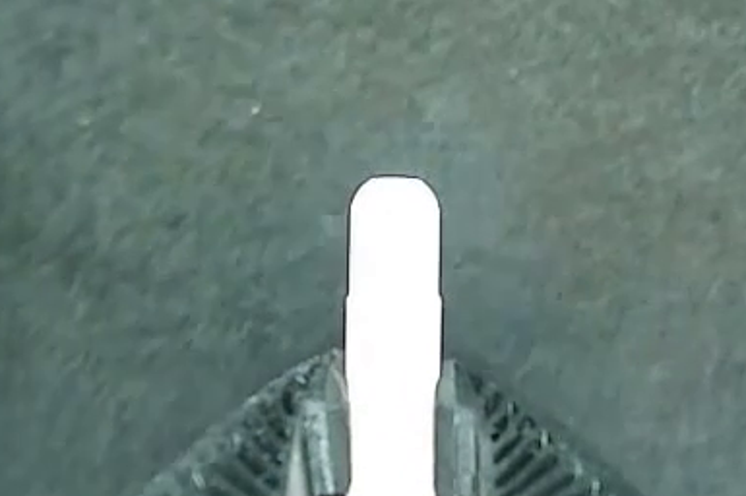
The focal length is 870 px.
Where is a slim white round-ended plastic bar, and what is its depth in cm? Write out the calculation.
Pixel: (392, 338)
Edges: (352, 443), (433, 444)
Size in the image = √((433 - 352)² + (444 - 443)²) = 81 px
True size ≈ 1.2 cm
Depth = focal length × true size / size in the image = 870 × 1.2 / 81 = 12.9 cm
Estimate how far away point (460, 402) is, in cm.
11.9
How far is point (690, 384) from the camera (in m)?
0.14
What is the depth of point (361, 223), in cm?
12.4
